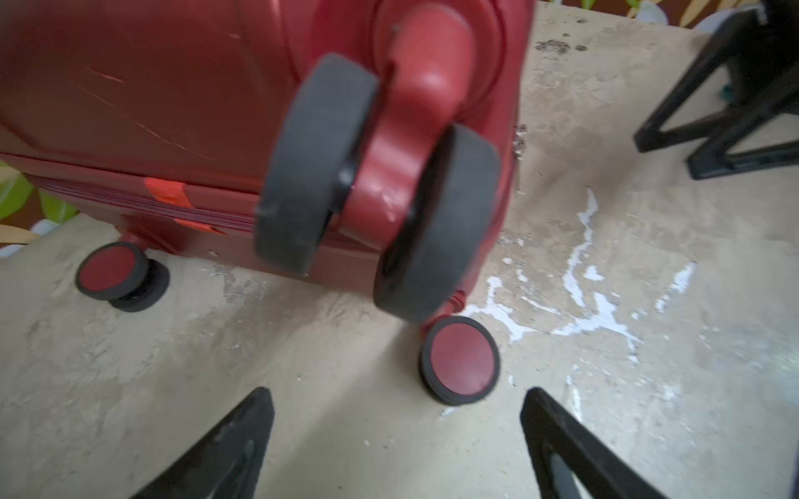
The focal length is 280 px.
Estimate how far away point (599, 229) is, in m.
0.292
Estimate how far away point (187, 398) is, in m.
0.247
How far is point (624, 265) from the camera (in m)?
0.270
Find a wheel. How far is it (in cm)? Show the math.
Location: (459, 357)
Opposite edges: (419, 367), (498, 352)
Span in the image = √((498 - 419)² + (367 - 352)²) = 80 px
Physical span ≈ 5.7 cm
Distance from the camera = focal length × physical span / span in the image = 280 × 5.7 / 80 = 19.9 cm
